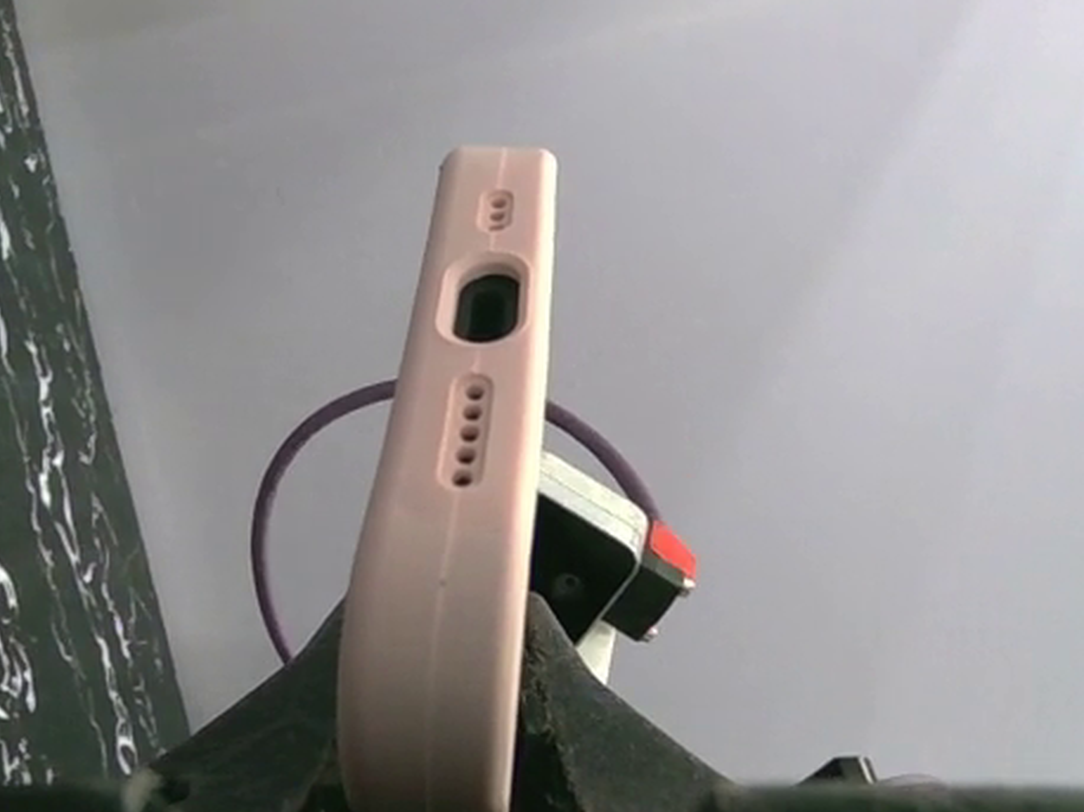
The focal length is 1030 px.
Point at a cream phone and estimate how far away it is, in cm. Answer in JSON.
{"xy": [443, 543], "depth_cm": 7.3}
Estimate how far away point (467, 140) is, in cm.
76.7
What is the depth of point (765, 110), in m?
0.756
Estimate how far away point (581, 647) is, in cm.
28.6
